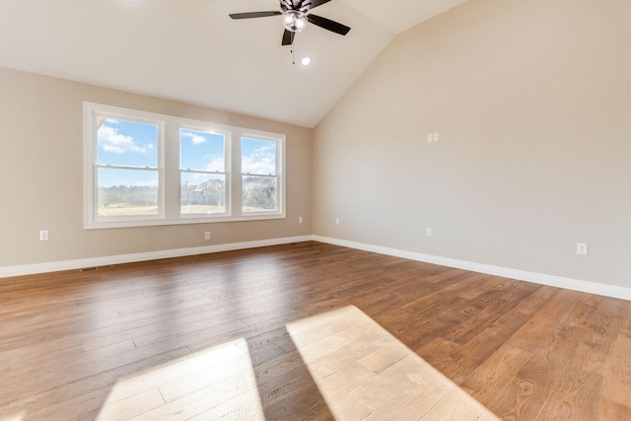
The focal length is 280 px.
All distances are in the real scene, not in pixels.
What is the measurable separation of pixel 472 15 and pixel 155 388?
4953mm

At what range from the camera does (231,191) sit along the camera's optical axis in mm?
5086

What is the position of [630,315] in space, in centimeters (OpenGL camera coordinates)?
(262, -88, -233)

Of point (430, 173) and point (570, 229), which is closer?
point (570, 229)

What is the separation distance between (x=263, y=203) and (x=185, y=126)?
1.94 m

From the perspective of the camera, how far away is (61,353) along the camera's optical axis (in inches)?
68.8

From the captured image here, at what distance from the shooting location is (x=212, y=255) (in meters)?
4.58

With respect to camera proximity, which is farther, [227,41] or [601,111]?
[227,41]

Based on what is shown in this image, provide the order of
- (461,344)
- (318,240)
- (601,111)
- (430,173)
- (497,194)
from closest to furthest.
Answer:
(461,344)
(601,111)
(497,194)
(430,173)
(318,240)

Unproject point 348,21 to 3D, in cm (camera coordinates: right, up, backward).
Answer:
(47, 269, -399)

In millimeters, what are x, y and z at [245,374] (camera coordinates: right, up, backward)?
(-389, -903, -1548)

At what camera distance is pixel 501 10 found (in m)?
3.37

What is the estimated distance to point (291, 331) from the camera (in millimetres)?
2037

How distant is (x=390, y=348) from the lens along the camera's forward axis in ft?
5.95

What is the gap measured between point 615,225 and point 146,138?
585 cm

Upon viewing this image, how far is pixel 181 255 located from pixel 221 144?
2.03 metres

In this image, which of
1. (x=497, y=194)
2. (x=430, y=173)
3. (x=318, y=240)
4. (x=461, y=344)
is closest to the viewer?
(x=461, y=344)

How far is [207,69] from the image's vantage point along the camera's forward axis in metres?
4.02

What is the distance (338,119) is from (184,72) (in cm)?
283

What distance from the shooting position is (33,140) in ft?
11.2

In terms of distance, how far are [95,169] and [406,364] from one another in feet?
14.6

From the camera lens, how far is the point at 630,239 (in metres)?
2.68
